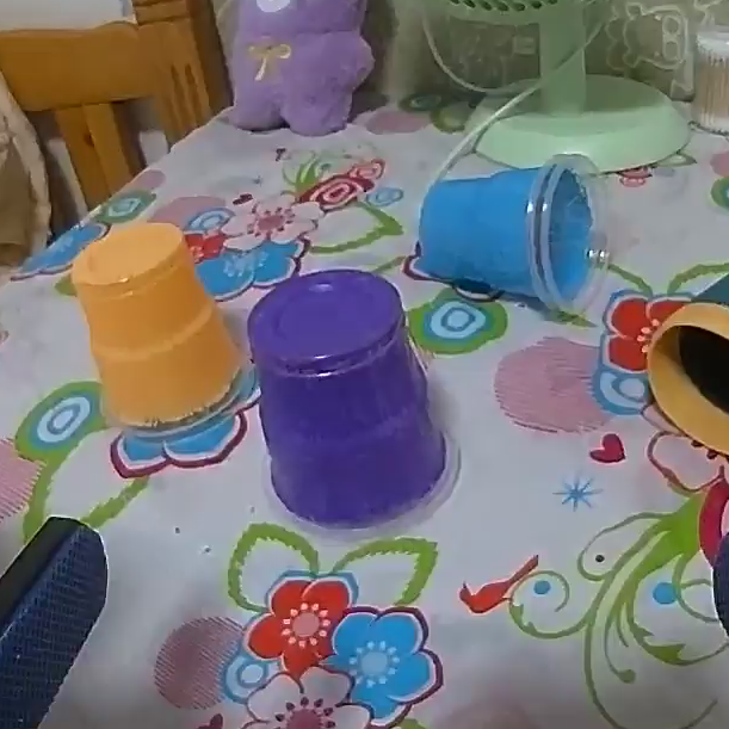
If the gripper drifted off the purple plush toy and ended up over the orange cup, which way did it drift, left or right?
Left
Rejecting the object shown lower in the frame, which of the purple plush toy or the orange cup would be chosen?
The purple plush toy
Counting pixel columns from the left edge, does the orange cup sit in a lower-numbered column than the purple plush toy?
Yes
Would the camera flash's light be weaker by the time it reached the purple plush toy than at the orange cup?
Yes
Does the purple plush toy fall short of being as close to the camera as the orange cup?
Yes
